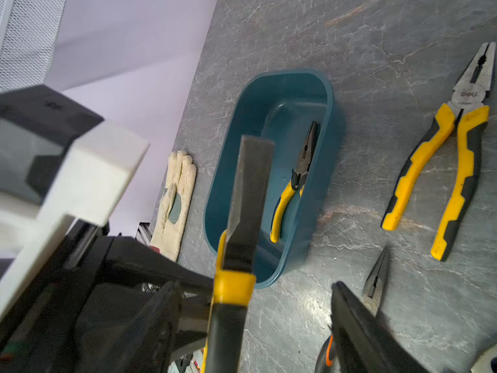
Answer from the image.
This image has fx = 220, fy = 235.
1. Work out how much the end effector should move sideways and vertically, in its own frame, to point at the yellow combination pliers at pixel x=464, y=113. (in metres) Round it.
0.18 right / 0.04 up
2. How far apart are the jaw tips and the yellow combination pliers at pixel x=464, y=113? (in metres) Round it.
0.22
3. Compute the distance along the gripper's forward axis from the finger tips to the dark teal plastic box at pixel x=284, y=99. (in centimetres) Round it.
28
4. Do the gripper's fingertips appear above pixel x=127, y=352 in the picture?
yes
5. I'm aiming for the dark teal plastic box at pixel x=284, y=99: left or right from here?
right
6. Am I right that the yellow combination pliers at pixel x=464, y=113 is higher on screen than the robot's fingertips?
yes
